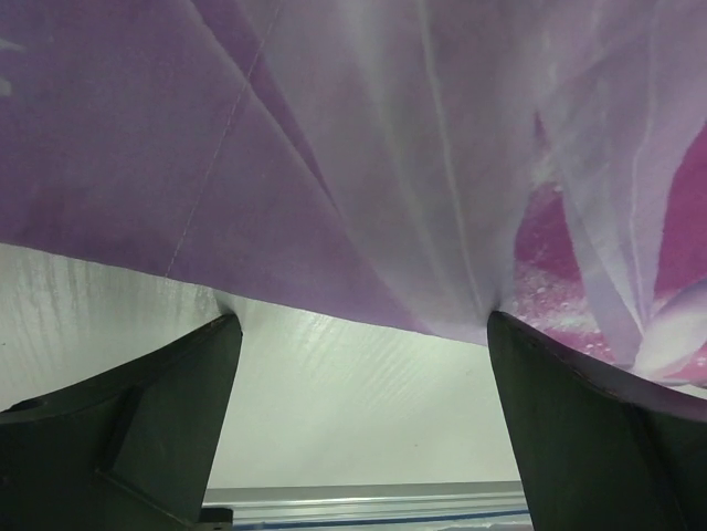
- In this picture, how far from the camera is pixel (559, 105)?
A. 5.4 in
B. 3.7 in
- B. 3.7 in
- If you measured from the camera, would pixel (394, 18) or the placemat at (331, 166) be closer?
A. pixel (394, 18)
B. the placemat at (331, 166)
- A. pixel (394, 18)
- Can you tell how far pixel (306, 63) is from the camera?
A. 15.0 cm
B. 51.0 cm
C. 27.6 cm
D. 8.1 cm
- D. 8.1 cm
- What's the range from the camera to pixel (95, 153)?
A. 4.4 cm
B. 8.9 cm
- B. 8.9 cm
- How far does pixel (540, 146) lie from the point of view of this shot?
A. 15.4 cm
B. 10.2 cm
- B. 10.2 cm
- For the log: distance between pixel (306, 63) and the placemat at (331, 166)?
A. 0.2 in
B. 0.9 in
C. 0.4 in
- B. 0.9 in
